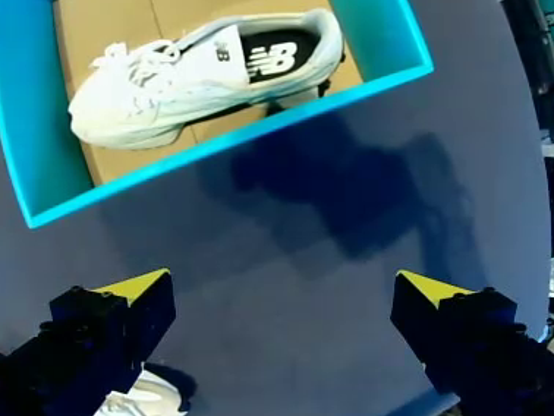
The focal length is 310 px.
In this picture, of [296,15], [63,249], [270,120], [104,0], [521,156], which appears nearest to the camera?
[270,120]

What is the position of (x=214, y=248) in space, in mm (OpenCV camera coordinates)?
(-75, 50, 368)

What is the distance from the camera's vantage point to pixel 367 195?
0.372m

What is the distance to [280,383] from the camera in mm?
422

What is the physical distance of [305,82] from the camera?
0.253 meters

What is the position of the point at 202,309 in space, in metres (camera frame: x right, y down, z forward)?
(-0.096, 0.136, 0.384)

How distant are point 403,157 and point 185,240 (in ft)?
0.954

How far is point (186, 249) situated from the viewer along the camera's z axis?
1.198 feet

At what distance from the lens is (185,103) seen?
9.37 inches

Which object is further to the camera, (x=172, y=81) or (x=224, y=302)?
(x=224, y=302)

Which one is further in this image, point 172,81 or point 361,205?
point 361,205

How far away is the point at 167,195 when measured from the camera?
0.349 meters

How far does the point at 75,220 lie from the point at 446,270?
1.722 feet

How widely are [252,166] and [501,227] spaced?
1.336 ft

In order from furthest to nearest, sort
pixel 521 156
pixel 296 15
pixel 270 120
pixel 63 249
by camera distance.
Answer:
pixel 521 156
pixel 63 249
pixel 296 15
pixel 270 120

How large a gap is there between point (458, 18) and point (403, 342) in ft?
1.652

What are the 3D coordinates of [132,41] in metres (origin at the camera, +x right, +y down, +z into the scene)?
(-0.178, -0.194, 0.303)

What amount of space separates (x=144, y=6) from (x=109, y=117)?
0.164 metres

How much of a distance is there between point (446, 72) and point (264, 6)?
0.260m

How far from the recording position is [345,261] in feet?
1.269

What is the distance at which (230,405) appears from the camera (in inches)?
16.75

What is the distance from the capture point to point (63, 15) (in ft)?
0.919

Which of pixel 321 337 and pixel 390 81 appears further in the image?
pixel 321 337
